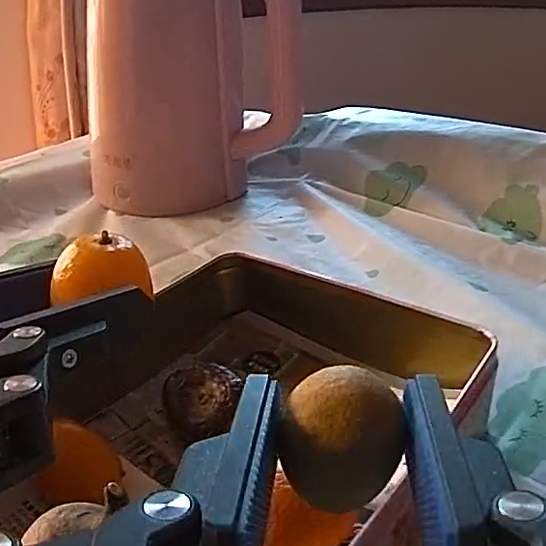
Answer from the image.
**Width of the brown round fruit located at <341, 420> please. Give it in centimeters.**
Roughly 2.7 centimeters

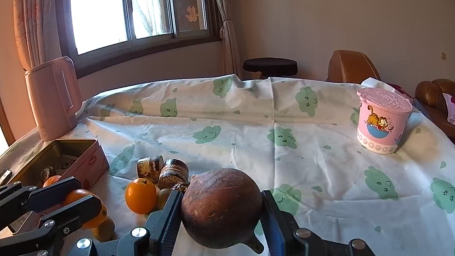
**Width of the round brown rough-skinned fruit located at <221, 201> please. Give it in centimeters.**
Roughly 4.2 centimeters

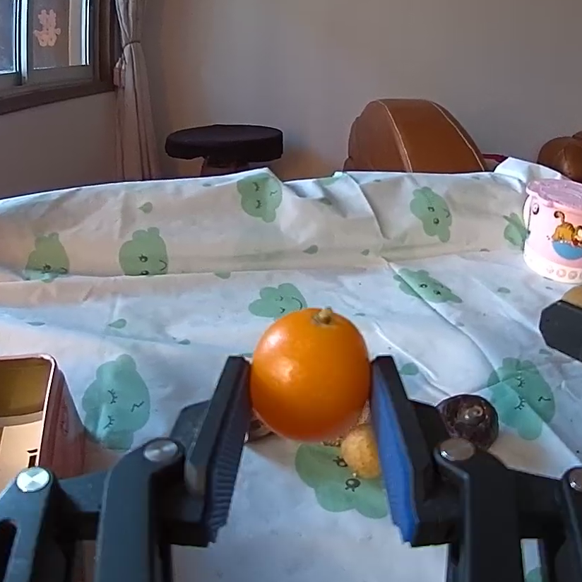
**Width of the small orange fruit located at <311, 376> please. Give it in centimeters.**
Roughly 3.2 centimeters

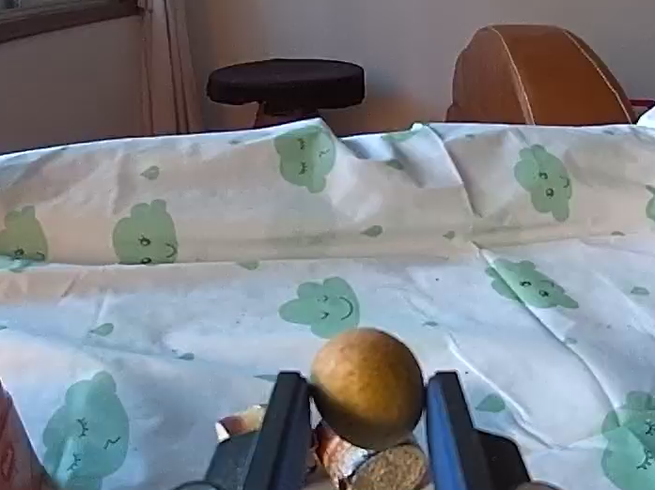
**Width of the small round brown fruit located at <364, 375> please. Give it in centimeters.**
Roughly 2.3 centimeters

